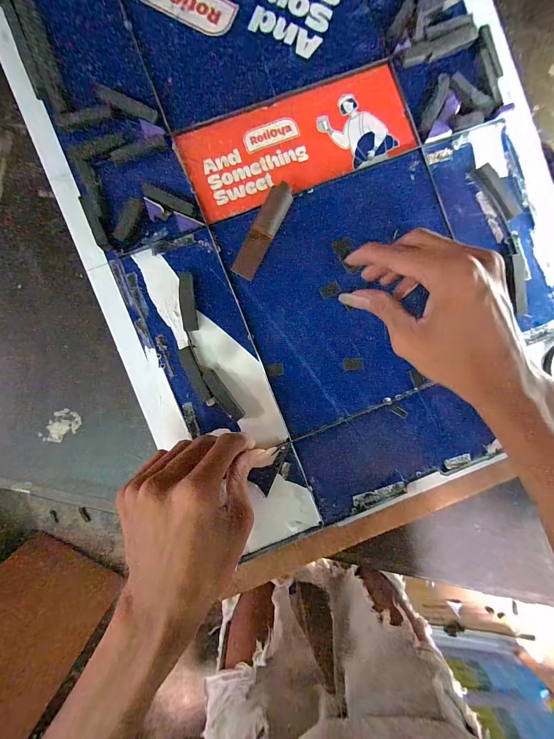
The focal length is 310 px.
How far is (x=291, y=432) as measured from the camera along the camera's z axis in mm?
267

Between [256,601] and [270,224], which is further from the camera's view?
[256,601]

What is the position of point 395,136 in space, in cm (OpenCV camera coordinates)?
(10.4, -20.5, 26.8)

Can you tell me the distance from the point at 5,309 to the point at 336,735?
0.570 metres

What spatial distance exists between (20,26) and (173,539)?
405mm

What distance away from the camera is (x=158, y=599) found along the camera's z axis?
0.182 m

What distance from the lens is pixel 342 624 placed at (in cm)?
51.9

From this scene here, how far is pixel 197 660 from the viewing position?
1.585ft

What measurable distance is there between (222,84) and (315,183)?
0.114m

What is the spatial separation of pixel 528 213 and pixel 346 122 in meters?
0.183

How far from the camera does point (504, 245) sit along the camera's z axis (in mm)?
274

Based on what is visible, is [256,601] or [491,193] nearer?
[491,193]

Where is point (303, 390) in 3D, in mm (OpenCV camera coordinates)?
(23, 18, 270)

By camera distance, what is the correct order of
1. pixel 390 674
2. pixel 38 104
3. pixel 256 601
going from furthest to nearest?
pixel 256 601 > pixel 390 674 > pixel 38 104

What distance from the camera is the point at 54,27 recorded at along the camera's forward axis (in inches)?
9.56

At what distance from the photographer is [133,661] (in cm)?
18.1

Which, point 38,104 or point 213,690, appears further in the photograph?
point 213,690

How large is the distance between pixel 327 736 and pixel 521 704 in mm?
909

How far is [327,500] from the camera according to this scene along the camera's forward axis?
272 mm

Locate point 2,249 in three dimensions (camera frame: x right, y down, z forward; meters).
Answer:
(-0.245, -0.107, 0.272)

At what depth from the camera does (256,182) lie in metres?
0.264

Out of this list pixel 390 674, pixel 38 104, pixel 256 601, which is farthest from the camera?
pixel 256 601

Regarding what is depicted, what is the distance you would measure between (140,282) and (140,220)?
0.164 ft
